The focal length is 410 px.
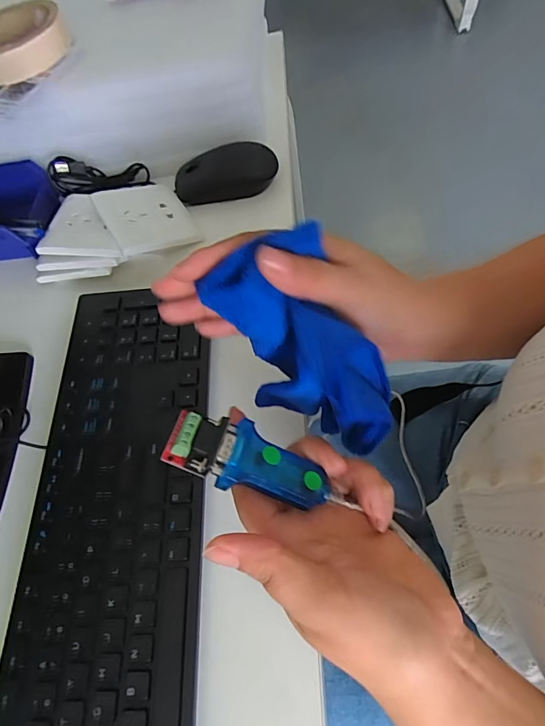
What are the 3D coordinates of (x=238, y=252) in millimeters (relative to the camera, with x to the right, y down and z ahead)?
(-18, -56, 221)

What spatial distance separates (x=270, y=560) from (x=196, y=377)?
0.191 m

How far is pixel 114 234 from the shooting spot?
0.404m

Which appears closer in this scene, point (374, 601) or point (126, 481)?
point (374, 601)

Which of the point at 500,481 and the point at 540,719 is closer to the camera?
the point at 540,719

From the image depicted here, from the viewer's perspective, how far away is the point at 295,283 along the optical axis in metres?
0.215

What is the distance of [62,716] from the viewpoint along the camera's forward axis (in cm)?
22.4

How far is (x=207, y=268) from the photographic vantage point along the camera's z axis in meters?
0.224

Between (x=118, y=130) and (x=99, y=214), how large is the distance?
0.092m

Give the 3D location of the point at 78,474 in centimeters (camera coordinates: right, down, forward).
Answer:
(-14.4, 8.4, 29.9)

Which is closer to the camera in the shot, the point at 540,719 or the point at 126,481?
the point at 540,719

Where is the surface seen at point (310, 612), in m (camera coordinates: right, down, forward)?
(0.015, 0.102, 0.160)

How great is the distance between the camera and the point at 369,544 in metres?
0.212

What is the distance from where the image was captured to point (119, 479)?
0.296m

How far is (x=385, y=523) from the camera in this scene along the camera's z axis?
0.728 feet

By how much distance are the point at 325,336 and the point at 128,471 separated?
0.180 m

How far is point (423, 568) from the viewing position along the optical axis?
20.4 cm

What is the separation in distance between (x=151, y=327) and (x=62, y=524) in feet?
0.561

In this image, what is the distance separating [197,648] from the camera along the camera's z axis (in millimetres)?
243

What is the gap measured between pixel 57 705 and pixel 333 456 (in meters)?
0.221

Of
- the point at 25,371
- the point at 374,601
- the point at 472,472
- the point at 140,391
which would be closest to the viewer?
the point at 374,601

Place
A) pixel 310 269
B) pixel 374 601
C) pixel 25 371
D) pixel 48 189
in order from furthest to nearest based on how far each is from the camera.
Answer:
1. pixel 48 189
2. pixel 25 371
3. pixel 310 269
4. pixel 374 601

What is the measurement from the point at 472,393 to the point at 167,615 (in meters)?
0.395
